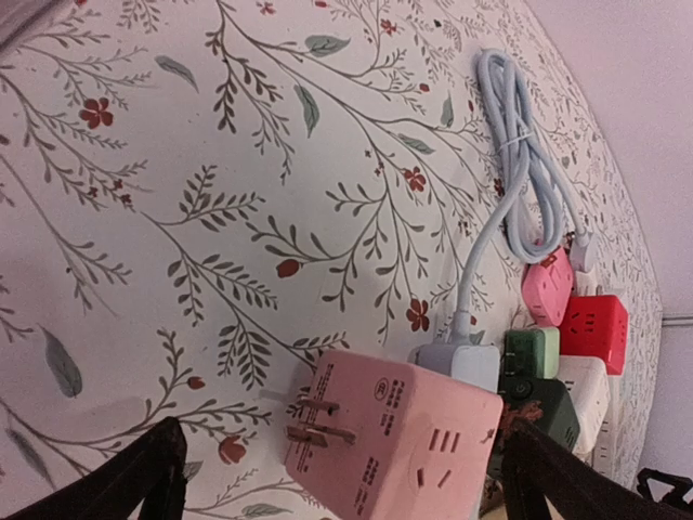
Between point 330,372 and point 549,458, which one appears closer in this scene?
point 549,458

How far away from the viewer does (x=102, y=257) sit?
0.371 feet

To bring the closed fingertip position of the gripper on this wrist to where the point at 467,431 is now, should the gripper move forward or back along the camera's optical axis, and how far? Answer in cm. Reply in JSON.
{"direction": "forward", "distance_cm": 2.8}

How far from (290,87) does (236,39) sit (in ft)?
0.12

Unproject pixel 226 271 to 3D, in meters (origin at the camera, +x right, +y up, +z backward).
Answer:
(-0.045, -0.006, -0.140)

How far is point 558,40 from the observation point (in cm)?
40.0

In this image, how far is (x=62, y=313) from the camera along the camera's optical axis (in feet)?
0.34

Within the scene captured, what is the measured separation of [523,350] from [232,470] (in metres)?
0.20

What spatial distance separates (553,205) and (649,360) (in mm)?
669

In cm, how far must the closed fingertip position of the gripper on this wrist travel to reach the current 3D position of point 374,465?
2.1

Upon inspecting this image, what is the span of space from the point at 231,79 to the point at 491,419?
0.594 feet

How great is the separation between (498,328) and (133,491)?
23.3 cm

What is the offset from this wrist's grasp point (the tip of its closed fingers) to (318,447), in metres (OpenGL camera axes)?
(-0.010, -0.021, -0.036)

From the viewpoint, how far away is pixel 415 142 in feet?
0.68

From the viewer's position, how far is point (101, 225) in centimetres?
11.4

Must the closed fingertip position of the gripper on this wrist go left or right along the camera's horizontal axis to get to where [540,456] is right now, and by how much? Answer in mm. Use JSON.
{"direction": "right", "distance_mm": 47}

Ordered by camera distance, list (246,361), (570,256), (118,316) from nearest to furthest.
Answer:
(118,316) < (246,361) < (570,256)

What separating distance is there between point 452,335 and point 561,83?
1.315ft

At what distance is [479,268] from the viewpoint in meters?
0.23

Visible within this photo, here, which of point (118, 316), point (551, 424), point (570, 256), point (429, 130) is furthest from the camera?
point (570, 256)

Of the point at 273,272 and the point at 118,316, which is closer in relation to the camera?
the point at 118,316

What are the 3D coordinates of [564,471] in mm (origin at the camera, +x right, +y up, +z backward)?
(49, -48, -62)

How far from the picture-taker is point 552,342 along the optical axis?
234 mm

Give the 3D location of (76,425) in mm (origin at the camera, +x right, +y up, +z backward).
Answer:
(-96, -61, -99)

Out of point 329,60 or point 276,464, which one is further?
point 329,60

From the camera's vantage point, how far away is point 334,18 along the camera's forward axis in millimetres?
184

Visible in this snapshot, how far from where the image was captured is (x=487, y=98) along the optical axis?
0.25m
